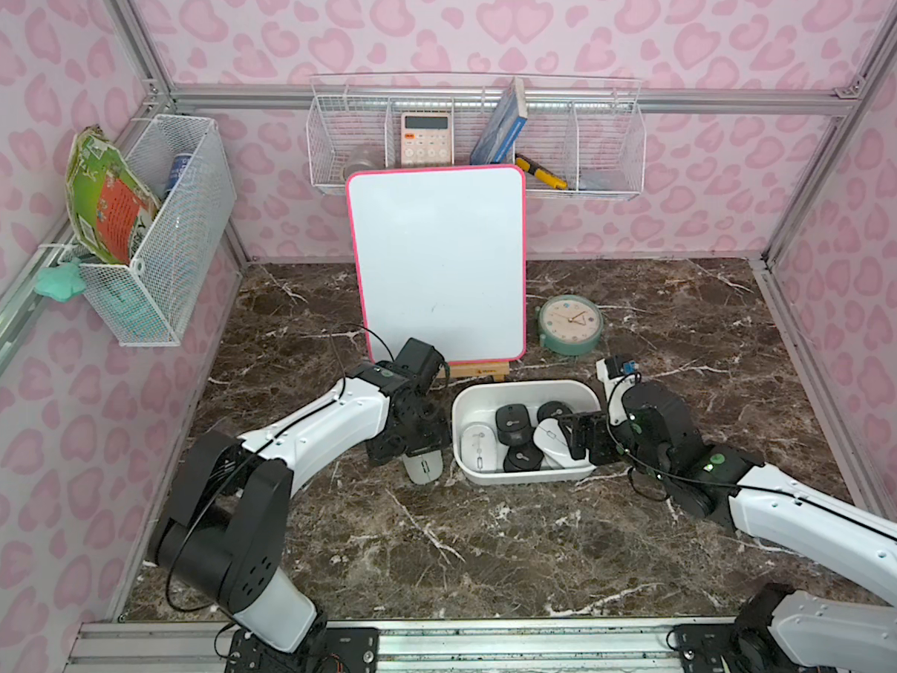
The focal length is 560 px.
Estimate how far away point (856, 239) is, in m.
1.020
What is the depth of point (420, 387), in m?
0.749
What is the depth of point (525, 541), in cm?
84.9
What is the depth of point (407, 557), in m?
0.839
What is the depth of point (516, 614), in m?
0.788
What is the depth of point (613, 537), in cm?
85.4
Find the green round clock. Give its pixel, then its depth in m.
(569, 324), 1.083 m
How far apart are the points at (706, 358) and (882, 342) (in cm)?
28.4
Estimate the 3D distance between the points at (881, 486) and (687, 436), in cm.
56.7
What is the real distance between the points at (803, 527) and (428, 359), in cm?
46.1
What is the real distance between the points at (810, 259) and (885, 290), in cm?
21.1
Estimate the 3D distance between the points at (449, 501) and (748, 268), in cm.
82.5
